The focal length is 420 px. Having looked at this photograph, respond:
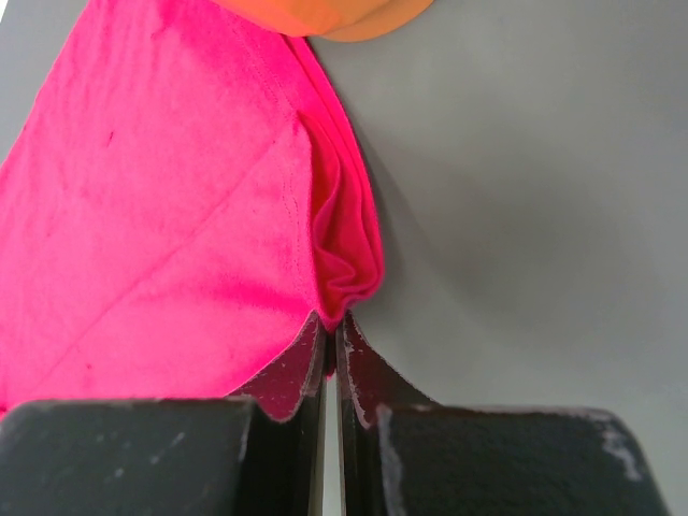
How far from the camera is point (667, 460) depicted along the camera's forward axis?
0.130m

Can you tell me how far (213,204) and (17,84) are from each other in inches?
12.06

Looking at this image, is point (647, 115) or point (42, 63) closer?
point (647, 115)

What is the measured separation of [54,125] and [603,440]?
16.53 inches

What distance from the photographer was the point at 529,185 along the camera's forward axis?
0.496 feet

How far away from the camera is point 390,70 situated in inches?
7.11

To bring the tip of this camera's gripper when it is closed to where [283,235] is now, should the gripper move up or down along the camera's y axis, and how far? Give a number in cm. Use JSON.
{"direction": "up", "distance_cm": 3.3}

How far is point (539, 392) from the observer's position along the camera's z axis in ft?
0.492

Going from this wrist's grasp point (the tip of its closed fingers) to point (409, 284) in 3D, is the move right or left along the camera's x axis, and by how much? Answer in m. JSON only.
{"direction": "right", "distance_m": 0.031}

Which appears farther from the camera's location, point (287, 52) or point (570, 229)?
point (287, 52)

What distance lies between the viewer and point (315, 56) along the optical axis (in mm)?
202

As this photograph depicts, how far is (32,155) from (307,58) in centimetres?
30.2

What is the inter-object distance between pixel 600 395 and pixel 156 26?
30.4cm

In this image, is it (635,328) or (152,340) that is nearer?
(635,328)

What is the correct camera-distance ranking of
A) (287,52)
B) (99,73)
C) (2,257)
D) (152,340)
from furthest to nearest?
(2,257)
(99,73)
(152,340)
(287,52)

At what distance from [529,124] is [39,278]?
0.395m

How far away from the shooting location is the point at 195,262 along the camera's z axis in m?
0.243

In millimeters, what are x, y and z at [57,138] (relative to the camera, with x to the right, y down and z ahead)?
(-232, -100, 337)

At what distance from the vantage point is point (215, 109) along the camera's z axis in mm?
232

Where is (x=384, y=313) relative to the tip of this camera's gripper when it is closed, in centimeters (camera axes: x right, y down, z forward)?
(2.1, 0.2, 3.4)

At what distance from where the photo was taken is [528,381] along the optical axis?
0.152m

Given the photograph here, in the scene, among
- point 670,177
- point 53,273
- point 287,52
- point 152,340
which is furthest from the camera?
point 53,273

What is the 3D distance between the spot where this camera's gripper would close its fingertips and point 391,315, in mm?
40

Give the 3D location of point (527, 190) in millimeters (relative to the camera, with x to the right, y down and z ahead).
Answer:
(66, -26, 152)

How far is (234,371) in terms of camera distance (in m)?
0.226

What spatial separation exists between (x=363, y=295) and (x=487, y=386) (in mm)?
59

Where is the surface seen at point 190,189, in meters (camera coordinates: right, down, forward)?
(-0.090, -0.042, 0.246)
